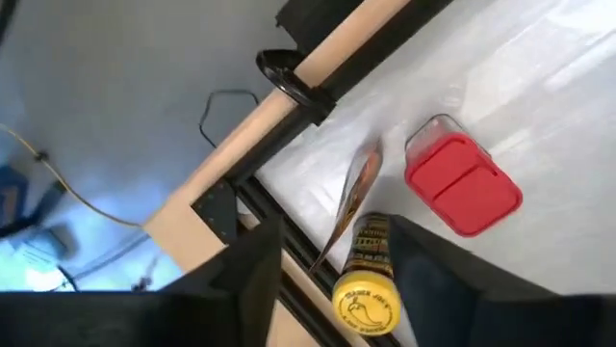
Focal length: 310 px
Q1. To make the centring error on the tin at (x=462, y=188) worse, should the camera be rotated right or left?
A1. Left.

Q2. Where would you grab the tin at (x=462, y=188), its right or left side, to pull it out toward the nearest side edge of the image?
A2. Right.

